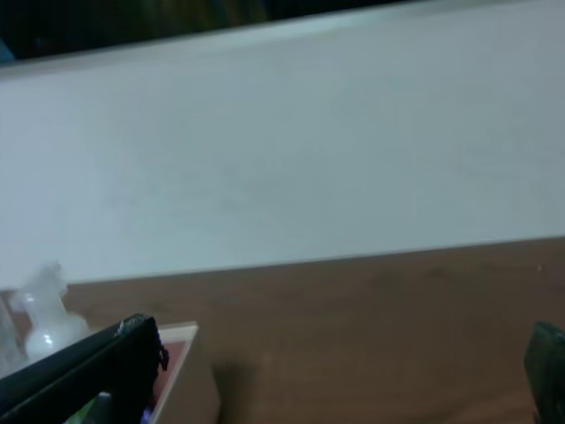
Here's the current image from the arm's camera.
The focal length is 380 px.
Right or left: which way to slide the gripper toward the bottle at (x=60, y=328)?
Left.

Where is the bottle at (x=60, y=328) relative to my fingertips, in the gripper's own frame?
21.7 cm left, 13.5 cm down, 15.7 cm forward.

